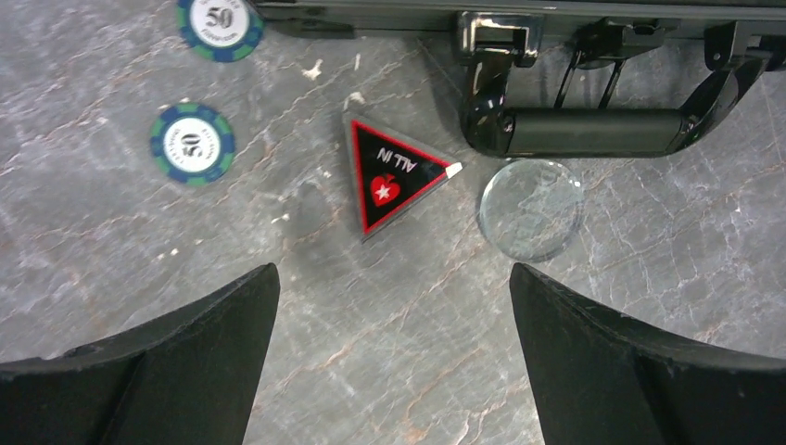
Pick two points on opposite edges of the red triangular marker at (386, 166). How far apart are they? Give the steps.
Physical size: about 5.6 cm
Opposite edges: (348, 113), (413, 203)
Apparent size = sqrt((413 - 348)^2 + (203 - 113)^2) = 111 px
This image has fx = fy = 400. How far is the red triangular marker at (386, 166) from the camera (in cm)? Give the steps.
Distance from the camera = focal length * physical size / apparent size = 400 * 5.6 / 111 = 20.2 cm
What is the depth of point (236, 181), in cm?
20.6
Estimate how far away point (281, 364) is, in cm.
22.6
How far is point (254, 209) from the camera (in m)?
0.210
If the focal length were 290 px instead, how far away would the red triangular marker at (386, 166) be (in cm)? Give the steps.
Distance from the camera = focal length * physical size / apparent size = 290 * 5.6 / 111 = 14.6 cm
